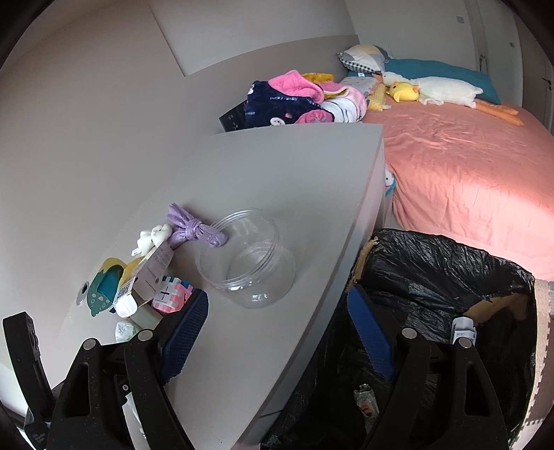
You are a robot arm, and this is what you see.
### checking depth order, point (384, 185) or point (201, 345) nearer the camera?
point (201, 345)

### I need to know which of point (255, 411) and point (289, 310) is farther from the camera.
point (289, 310)

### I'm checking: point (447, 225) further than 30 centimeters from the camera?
yep

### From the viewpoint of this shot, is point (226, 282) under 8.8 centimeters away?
nope

